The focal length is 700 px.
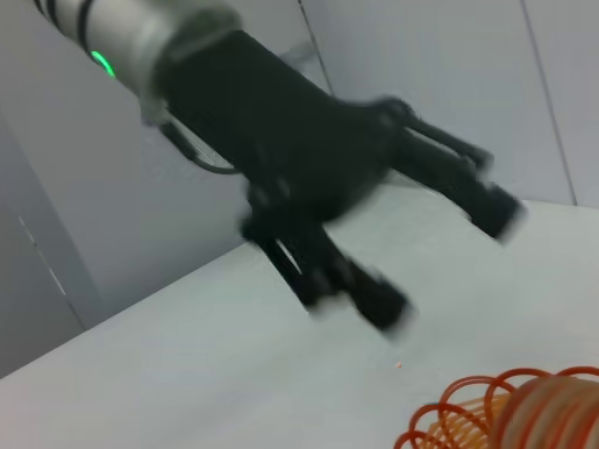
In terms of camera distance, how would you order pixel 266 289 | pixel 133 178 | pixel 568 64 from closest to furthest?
pixel 568 64 → pixel 266 289 → pixel 133 178

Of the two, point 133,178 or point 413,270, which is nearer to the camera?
point 413,270

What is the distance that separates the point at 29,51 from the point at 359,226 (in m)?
0.479

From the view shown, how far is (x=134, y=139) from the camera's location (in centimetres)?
97.9

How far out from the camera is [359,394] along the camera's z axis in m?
0.511

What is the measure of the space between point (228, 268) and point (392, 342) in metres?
0.384

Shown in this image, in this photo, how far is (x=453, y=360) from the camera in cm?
50.7

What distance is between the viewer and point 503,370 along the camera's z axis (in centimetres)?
47.1

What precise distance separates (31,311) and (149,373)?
0.575 m

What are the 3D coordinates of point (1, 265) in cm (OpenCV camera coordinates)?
(-48.6, 6.8, 115.5)

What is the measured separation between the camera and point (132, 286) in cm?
101.4

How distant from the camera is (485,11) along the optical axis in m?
0.678

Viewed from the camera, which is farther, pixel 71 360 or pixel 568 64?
pixel 71 360

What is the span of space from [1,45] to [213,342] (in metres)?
0.494

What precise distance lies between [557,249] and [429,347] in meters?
0.156

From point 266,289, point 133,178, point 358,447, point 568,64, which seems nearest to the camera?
point 358,447

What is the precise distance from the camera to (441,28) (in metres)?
0.754

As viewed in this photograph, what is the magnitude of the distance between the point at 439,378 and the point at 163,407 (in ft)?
0.836

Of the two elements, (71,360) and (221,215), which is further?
(221,215)

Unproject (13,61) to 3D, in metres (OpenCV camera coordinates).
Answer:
(-0.365, -0.209, 0.912)

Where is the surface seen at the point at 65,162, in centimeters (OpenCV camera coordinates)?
(-31.5, -8.4, 95.7)

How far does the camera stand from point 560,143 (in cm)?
66.7

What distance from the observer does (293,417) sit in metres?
0.519
